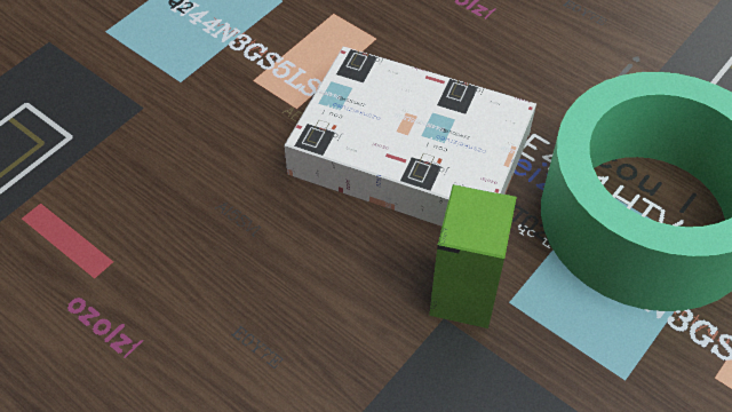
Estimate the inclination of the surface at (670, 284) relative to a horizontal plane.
Approx. 90°.

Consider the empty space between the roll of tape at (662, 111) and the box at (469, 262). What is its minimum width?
Approx. 3.0 centimetres.

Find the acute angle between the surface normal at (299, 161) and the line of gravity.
Approx. 90°.

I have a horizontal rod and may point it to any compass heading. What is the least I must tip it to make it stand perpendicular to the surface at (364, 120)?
Approx. 90°.

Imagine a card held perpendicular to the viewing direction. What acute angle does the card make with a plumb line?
Approx. 55°.

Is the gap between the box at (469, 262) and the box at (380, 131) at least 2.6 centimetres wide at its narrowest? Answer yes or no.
No.

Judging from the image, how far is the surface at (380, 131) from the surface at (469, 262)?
Approx. 10.3 centimetres.

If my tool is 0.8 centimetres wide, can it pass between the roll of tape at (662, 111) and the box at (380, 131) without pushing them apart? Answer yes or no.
Yes.

